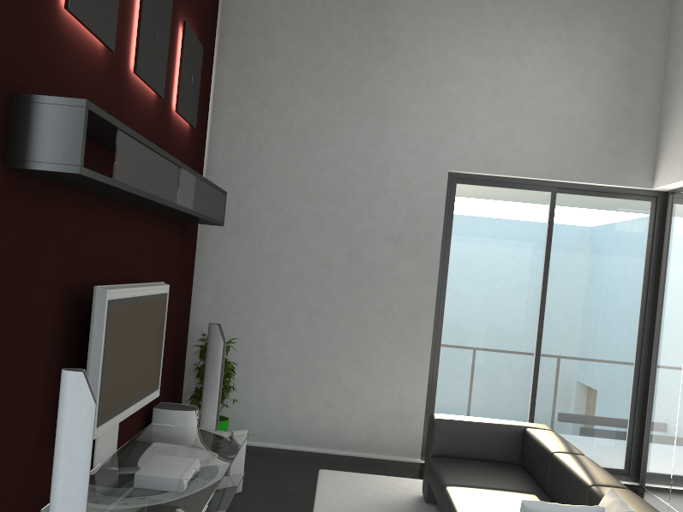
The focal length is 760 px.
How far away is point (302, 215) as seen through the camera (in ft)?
23.0

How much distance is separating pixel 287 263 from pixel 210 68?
1.91 metres

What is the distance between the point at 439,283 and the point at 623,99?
2.35m

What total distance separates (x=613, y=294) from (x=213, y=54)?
14.1 feet

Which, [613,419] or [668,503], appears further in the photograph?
[613,419]

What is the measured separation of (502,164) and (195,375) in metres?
3.43

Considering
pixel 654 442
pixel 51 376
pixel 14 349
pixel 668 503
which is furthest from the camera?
pixel 654 442

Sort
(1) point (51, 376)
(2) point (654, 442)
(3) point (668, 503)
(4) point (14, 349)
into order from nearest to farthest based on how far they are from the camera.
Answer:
(4) point (14, 349) → (1) point (51, 376) → (3) point (668, 503) → (2) point (654, 442)

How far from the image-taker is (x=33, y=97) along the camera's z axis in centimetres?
303

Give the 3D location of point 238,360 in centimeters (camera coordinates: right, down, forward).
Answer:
(-95, 97, 700)

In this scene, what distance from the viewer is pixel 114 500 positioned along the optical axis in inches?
149

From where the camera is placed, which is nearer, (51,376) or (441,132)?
(51,376)

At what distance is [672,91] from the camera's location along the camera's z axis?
6.80m

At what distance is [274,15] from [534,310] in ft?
11.9

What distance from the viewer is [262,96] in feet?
23.1

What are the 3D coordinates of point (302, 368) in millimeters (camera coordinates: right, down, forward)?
(-365, 1043, 6995)

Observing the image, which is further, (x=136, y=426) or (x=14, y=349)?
(x=136, y=426)

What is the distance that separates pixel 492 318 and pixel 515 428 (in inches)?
63.0

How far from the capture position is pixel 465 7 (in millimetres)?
7052

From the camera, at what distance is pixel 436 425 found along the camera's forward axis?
5.67 meters

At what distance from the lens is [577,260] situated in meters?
7.12

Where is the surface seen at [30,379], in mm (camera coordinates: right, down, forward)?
(-1437, 572, 3457)

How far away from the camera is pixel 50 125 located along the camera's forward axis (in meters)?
3.03
